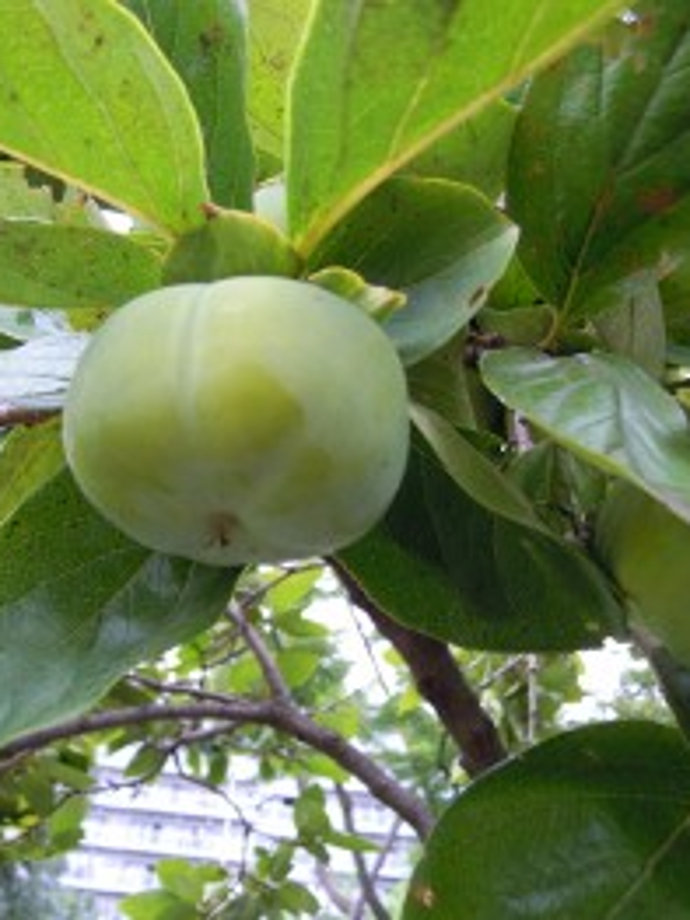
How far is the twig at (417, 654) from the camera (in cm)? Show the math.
Edge pixels: (335, 560), (480, 773)
Physical size ≈ 11.7 cm
Size in pixels = √((480 − 335)² + (773 − 560)²) = 258 px
Focal length ≈ 990 px
Depth = focal length × physical size / size in pixels = 990 × 11.7 / 258 = 44.9 cm
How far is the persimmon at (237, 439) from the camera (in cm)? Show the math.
Edge pixels: (62, 419), (409, 419)
Physical size ≈ 6.5 cm
Size in pixels = 409 − 62 = 347 px
Depth = focal length × physical size / size in pixels = 990 × 6.5 / 347 = 18.5 cm
